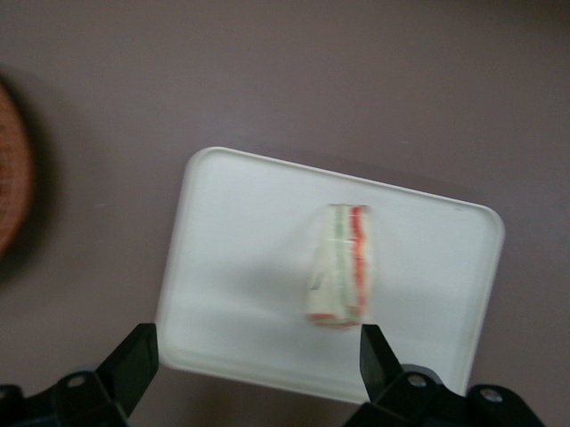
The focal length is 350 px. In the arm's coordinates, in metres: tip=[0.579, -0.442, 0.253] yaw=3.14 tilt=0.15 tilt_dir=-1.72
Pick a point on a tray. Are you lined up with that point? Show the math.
Tray: pixel (232, 266)
Where the gripper would land: (271, 258)
Gap right in the picture ≈ -0.047 m
Gap up in the picture ≈ -0.009 m
Picture right, in the arm's axes = (cos(yaw), sin(yaw)) = (cos(3.14), sin(3.14)) = (-1.000, 0.002)
Picture up, in the arm's axes = (-sin(yaw), cos(yaw)) = (-0.002, -1.000)
Move = gap right × picture right + gap up × picture up = -0.047 × (-1.000, 0.002) + (-0.009) × (-0.002, -1.000) = (0.047, 0.009) m
New position = tip + move = (0.579, -0.442) + (0.047, 0.009) = (0.626, -0.433) m
Length of the move = √(0.047² + 0.009²) = 0.048 m
Lined up (within 0.02 m)? 0.048 ≥ 0.02, so no
